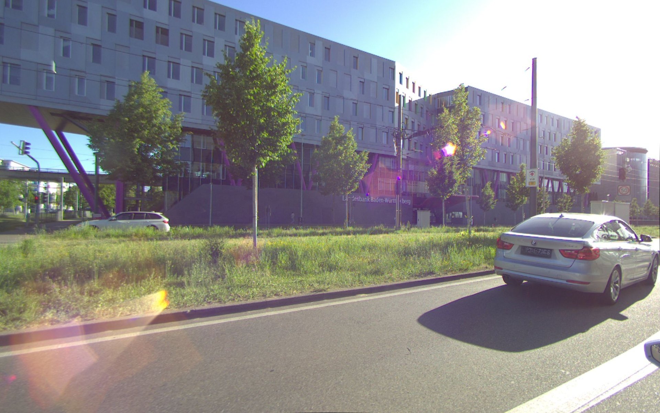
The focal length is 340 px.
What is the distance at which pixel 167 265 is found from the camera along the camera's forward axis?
6795 millimetres

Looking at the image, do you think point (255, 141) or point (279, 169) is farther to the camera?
point (279, 169)

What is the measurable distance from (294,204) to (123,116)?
26250 millimetres

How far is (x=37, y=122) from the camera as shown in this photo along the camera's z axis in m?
35.5

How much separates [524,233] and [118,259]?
758 cm

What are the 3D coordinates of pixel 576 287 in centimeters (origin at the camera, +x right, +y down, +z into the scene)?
(361, 112, 501)

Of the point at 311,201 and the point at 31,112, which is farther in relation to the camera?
the point at 311,201

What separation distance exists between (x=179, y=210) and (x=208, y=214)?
6.69m

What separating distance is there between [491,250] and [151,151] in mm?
33142

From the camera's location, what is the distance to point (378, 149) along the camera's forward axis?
5858 centimetres

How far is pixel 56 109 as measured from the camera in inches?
1458

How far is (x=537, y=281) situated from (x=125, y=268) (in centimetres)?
725

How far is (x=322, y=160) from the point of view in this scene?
39.9 meters

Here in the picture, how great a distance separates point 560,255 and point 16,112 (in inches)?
2079

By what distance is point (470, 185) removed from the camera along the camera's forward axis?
7331cm

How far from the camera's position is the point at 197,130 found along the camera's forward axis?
1783 inches

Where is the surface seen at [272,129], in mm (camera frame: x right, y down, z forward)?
(-1801, -2284, 10166)

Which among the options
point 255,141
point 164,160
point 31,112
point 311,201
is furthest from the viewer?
point 311,201

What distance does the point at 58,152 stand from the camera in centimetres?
3628

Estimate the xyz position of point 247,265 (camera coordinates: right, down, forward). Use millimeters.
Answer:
(-1842, 1187, 7359)

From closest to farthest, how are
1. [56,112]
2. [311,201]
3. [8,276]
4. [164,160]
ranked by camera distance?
[8,276], [164,160], [56,112], [311,201]

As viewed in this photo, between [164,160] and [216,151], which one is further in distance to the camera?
[216,151]

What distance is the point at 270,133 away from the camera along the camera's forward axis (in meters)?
10.1
